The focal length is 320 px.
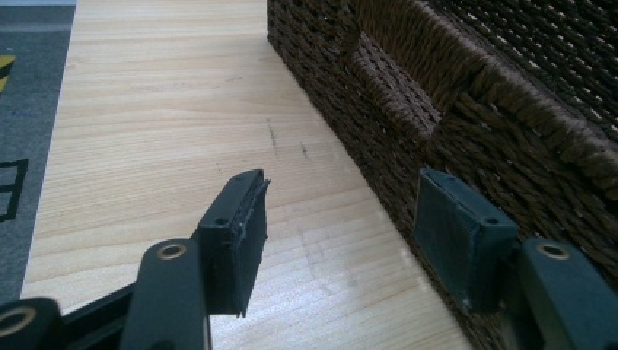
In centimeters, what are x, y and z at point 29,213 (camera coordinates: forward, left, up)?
(83.4, 74.3, -10.2)

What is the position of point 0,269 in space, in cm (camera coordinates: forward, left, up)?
(74.7, 73.2, -22.2)

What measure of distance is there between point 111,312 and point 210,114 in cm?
21.0

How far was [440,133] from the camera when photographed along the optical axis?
150 millimetres

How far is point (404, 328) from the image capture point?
0.17 m

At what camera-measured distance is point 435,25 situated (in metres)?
0.13

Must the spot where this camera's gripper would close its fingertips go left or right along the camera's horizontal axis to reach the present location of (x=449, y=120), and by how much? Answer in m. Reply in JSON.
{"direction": "right", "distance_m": 0.054}

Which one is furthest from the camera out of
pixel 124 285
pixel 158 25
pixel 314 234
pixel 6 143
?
pixel 6 143

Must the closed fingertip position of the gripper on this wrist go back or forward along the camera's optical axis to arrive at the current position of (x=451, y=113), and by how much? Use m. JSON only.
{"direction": "forward", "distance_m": 0.026}

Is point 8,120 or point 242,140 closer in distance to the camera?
point 242,140

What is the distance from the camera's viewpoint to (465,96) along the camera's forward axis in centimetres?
13.0

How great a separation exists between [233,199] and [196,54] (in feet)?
0.86

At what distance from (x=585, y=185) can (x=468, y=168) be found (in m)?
0.04

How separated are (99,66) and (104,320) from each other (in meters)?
0.28

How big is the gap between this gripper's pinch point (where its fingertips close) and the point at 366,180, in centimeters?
12.1

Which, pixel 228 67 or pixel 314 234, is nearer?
pixel 314 234

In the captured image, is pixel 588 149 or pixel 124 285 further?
pixel 124 285

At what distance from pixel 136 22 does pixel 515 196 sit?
0.36 meters

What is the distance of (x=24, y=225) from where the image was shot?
814 mm

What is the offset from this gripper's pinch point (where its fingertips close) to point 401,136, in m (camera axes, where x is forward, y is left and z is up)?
(0.067, -0.043, 0.030)

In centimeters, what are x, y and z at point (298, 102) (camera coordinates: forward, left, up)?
(27.4, 1.0, 6.3)

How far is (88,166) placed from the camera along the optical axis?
0.21 metres

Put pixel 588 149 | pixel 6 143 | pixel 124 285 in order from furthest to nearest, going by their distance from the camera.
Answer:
pixel 6 143 > pixel 124 285 > pixel 588 149

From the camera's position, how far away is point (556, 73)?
12.53 inches

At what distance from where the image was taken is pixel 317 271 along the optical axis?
186 mm

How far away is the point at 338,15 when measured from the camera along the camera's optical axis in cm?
20.1

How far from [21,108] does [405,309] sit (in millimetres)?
1350
